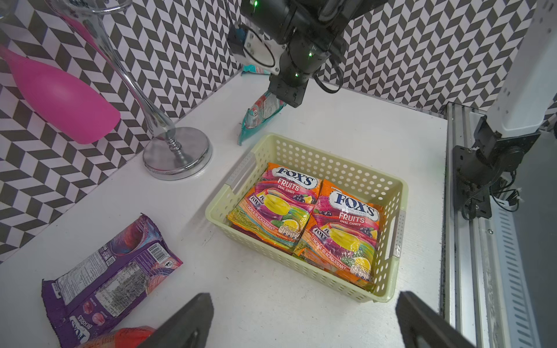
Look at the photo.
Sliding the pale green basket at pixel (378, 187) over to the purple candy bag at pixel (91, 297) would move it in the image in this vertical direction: down.
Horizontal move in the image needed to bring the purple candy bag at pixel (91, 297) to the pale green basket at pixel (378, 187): right.
